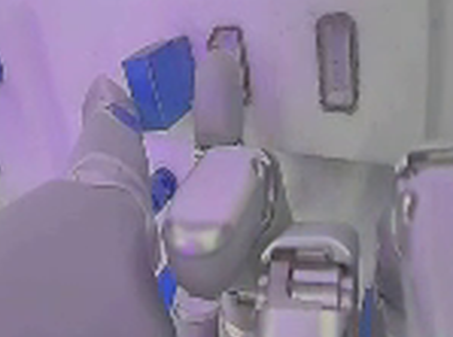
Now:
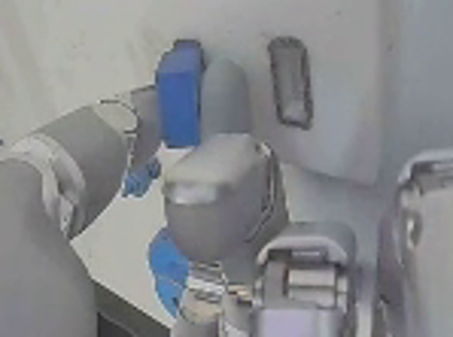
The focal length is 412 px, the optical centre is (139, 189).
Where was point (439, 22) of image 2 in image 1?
out of view
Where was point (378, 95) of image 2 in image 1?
[425, 69]
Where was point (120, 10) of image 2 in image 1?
[153, 5]
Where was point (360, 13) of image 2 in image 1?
out of view
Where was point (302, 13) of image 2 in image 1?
out of view
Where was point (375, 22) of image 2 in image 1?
out of view
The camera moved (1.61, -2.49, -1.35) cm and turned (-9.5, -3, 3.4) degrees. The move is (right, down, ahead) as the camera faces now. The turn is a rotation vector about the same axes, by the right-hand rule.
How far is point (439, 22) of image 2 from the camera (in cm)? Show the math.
Match in image 1: out of view, so can't triangulate
Depth ≈ 8.0 cm
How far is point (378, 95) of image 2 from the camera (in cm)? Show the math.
Match in image 1: (425, 69)
Lens distortion: too large to triangulate
Depth ≈ 9.5 cm
